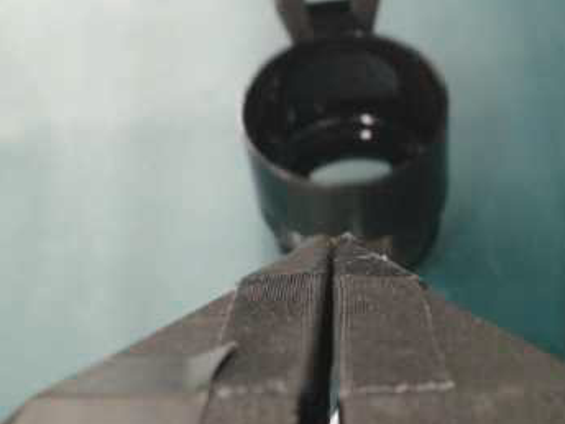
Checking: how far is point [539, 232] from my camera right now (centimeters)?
42.1 centimeters
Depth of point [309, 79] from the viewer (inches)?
15.5 inches
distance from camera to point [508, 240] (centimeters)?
42.1 centimeters
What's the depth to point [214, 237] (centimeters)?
44.4 centimeters
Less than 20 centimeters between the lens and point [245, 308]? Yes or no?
Yes
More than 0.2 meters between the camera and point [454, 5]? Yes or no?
Yes
